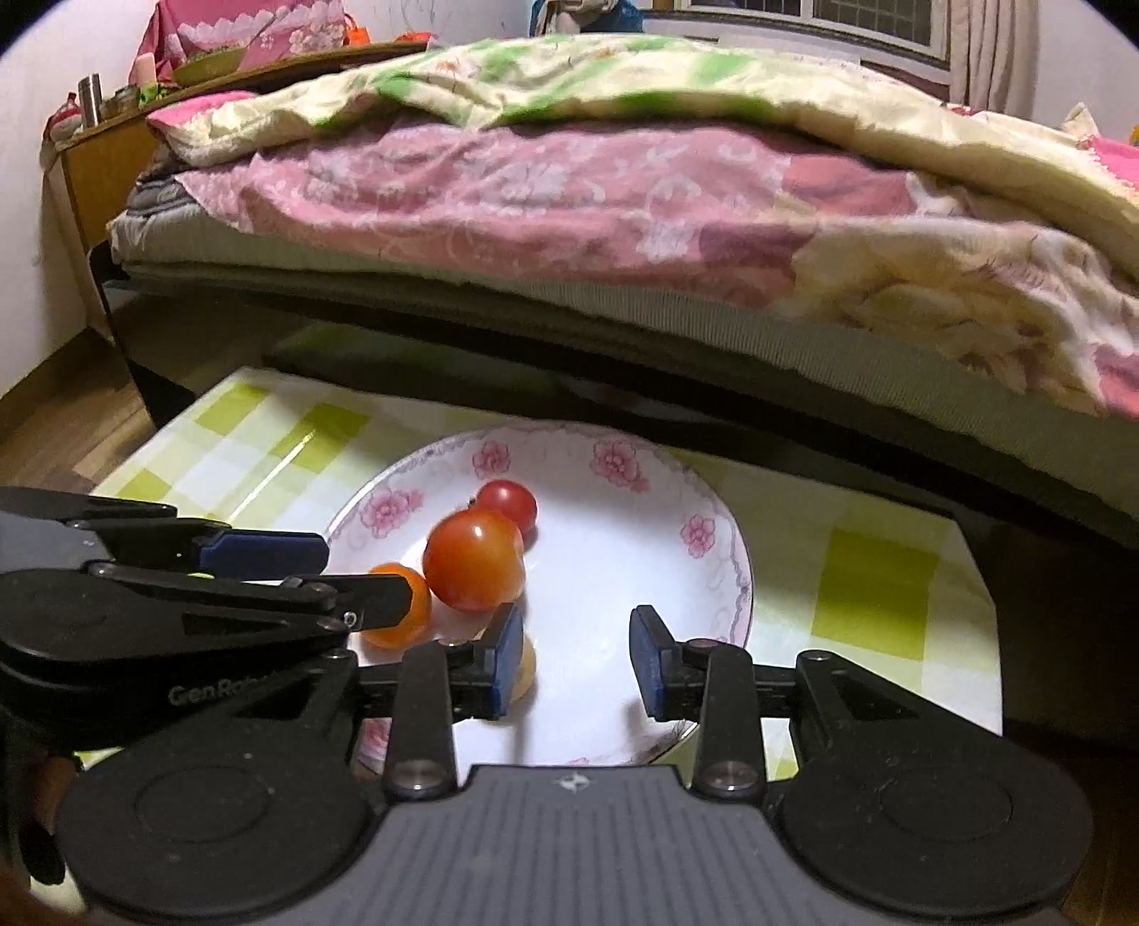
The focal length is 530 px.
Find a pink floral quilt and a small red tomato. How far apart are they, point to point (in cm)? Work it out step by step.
Pink floral quilt: pixel (757, 220), depth: about 16.9 cm
Small red tomato: pixel (504, 496), depth: about 23.4 cm
Offset across the image: about 14.2 cm
Depth offset = 23.4 - 16.9 = 6.5 cm
Total distance = sqrt(offset across the image^2 + depth offset^2) = sqrt(14.2^2 + 6.5^2) = 15.6 cm
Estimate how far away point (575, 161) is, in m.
0.213
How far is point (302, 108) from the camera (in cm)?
29.1
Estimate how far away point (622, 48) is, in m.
0.267
